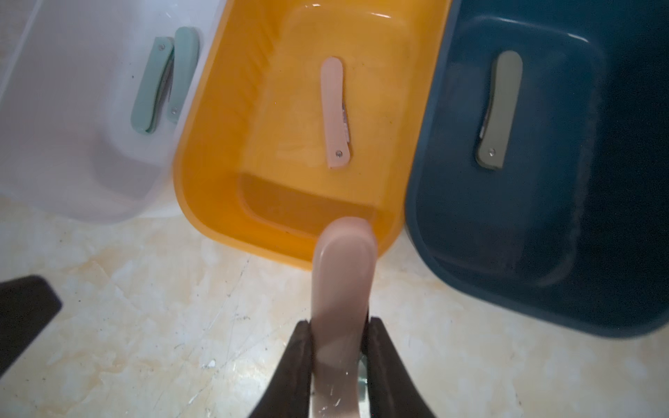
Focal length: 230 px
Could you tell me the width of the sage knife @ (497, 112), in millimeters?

23

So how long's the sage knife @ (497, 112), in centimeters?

10.6

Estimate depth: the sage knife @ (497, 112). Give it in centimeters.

20.8

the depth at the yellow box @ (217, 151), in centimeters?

19.9

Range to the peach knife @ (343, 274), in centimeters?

8.8

